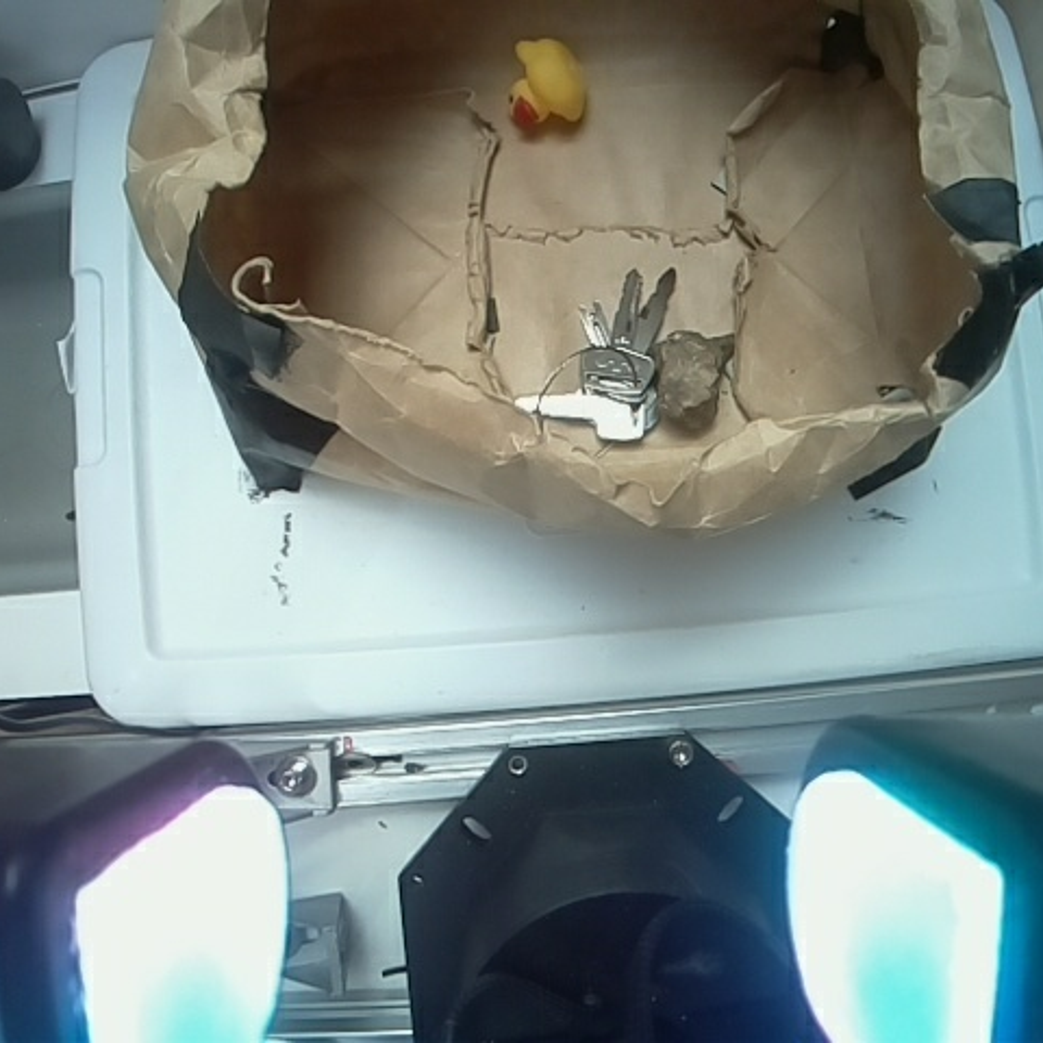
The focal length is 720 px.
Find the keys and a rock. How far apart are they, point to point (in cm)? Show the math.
Keys: pixel (618, 374), depth ≈ 28.0 cm
Rock: pixel (689, 374), depth ≈ 26.1 cm
Offset in the image plane ≈ 2.4 cm
Depth offset = 28.0 - 26.1 = 1.9 cm
Total distance = sqrt(offset in the image plane^2 + depth offset^2) = sqrt(2.4^2 + 1.9^2) = 3.1 cm
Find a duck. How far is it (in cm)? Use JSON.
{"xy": [550, 83], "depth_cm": 27.2}
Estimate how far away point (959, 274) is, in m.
0.182
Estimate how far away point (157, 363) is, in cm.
28.7
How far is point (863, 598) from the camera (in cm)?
27.7
